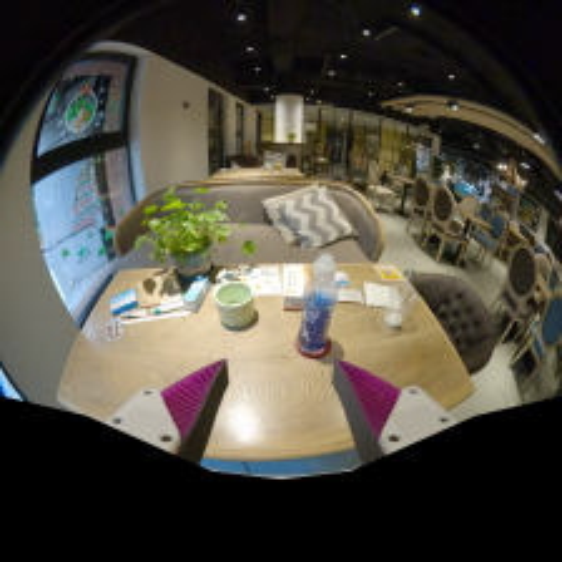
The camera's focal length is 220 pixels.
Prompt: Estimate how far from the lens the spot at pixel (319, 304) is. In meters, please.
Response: 0.40 m

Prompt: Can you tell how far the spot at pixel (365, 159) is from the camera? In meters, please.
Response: 4.88 m

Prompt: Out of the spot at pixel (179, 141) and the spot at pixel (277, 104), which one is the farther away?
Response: the spot at pixel (277, 104)

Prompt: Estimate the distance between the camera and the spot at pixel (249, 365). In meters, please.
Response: 0.46 m

